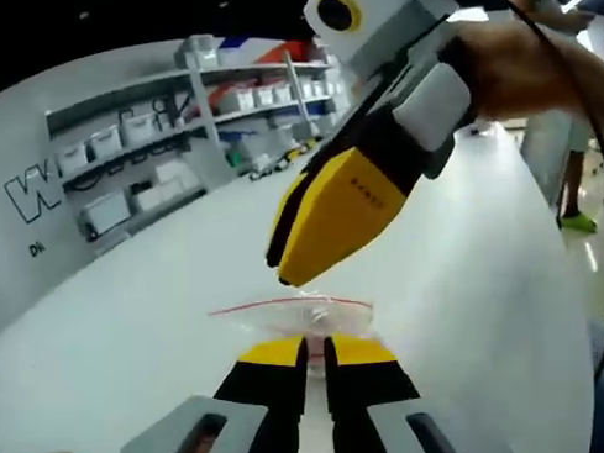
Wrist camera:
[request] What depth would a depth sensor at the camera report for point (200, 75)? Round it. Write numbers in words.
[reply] two hundred fourteen centimetres
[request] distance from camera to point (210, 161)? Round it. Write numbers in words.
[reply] one hundred eighty-one centimetres
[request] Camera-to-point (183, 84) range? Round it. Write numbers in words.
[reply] two hundred fifteen centimetres
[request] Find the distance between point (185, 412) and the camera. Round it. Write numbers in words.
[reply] five centimetres
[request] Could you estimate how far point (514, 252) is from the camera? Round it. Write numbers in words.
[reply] twenty centimetres
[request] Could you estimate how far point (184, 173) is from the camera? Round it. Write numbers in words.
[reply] two hundred five centimetres
